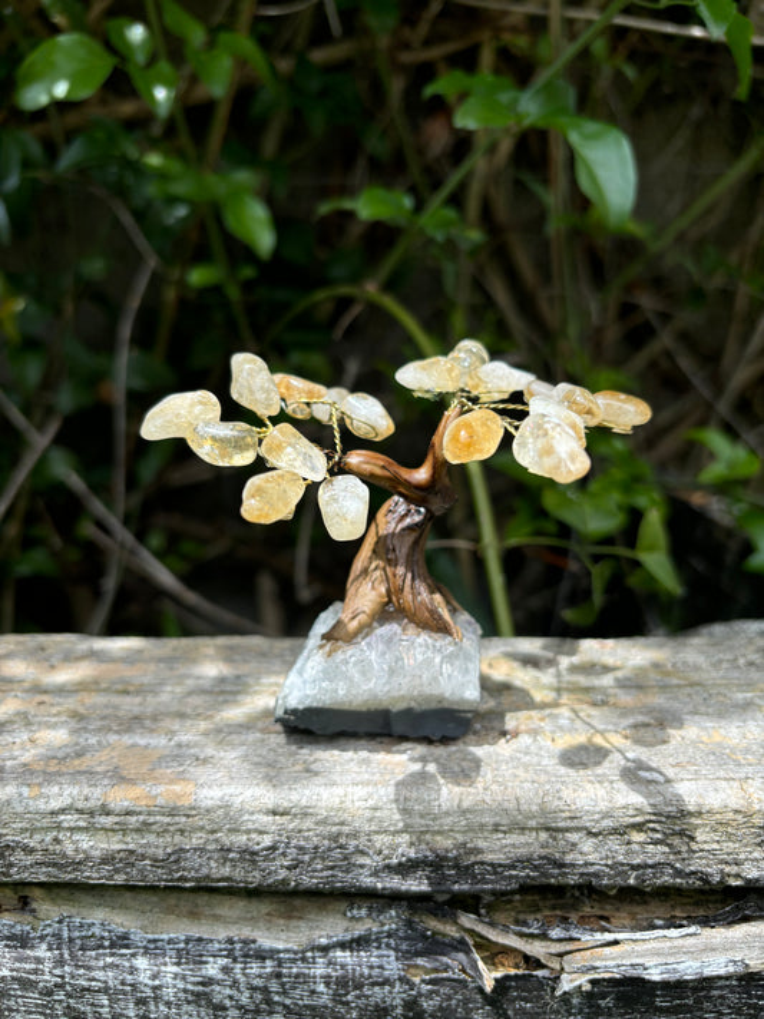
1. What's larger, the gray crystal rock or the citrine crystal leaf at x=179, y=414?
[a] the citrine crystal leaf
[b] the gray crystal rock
[b]
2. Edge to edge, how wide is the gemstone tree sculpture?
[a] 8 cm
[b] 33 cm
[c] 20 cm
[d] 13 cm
[d]
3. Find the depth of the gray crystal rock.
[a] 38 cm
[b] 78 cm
[a]
